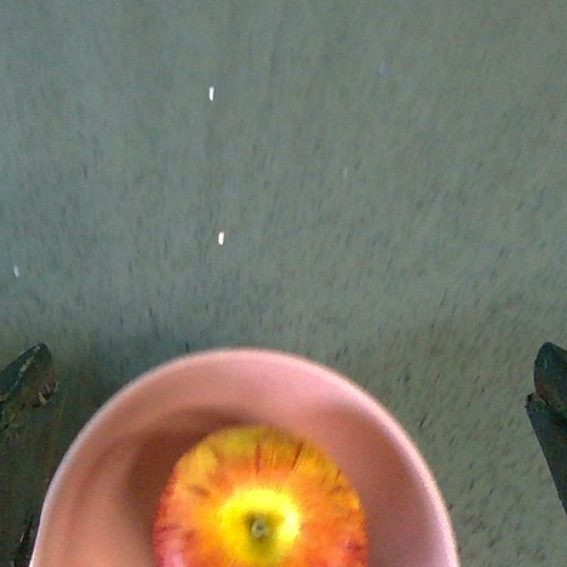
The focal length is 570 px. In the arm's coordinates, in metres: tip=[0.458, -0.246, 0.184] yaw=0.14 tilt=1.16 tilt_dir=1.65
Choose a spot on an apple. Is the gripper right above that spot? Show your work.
Apple: pixel (260, 522)
Spot straight below the gripper: (217, 472)
Offset right in the picture ≈ 0.013 m
Offset up in the picture ≈ -0.013 m
Picture right, in the arm's axes = (cos(yaw), sin(yaw)) = (cos(0.14), sin(0.14)) = (0.990, 0.140)
Picture up, in the arm's axes = (-sin(yaw), cos(yaw)) = (-0.140, 0.990)
Move = offset right * picture right + offset up * picture up = 0.013 * (0.990, 0.140) + (-0.013) * (-0.140, 0.990) = (0.015, -0.011) m
Target = tip + move = (0.458, -0.246) + (0.015, -0.011) = (0.473, -0.257) m
Distance to move = sqrt(0.015^2 + (-0.011)^2) = 0.019 m
Lined up (within 0.02 m)? 0.019 < 0.02, so yes
